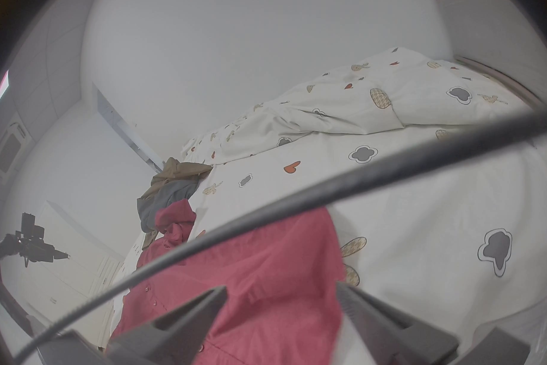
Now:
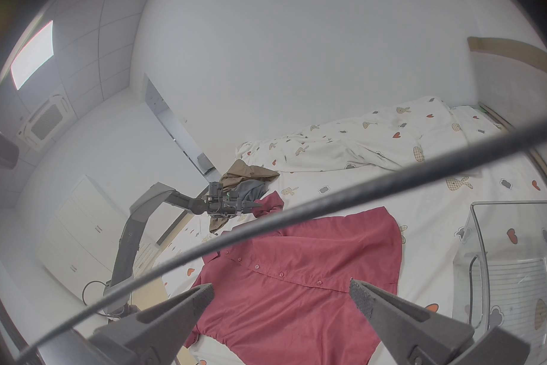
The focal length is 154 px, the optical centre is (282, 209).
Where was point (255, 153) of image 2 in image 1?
[198, 147]
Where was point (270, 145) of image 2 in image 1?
[211, 136]
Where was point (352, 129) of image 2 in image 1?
[295, 97]
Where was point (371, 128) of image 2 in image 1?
[316, 89]
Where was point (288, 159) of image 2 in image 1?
[223, 148]
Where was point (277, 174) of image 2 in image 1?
[209, 169]
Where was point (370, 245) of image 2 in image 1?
[268, 298]
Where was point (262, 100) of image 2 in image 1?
[200, 87]
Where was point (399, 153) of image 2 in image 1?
[350, 104]
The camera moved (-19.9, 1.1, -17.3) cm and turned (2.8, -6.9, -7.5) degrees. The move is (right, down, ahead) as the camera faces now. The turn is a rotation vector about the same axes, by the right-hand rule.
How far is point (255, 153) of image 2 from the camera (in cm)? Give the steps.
Match in image 1: (198, 147)
Lens distortion: too large to triangulate
Estimated depth ≈ 124.2 cm
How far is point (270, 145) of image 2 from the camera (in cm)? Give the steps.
Match in image 1: (211, 136)
Lens distortion: too large to triangulate
Estimated depth ≈ 116.7 cm
